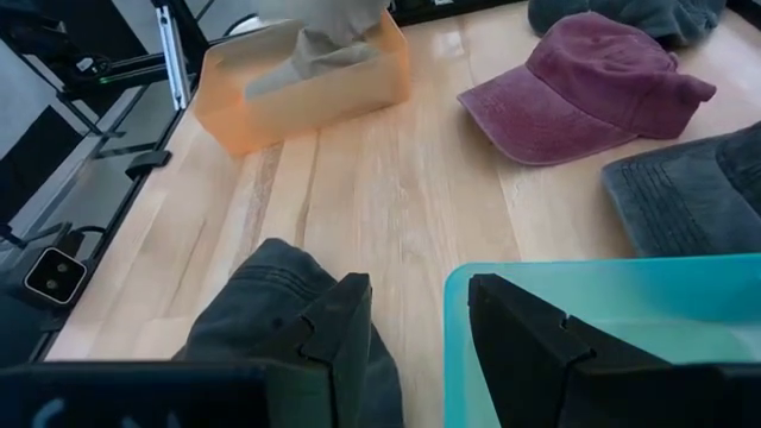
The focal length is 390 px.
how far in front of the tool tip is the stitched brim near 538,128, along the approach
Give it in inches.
about 9.9in
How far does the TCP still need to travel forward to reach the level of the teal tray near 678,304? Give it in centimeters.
about 10.4cm
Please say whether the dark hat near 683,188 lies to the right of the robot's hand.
yes
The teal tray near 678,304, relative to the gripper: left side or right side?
right
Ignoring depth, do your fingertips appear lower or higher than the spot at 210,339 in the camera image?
higher
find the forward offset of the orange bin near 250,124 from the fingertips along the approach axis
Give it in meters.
about 0.351m
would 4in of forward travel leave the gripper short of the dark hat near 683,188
yes
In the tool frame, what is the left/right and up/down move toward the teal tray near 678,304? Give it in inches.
right by 6.7in; down by 3.0in
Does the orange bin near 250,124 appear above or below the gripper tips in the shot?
above
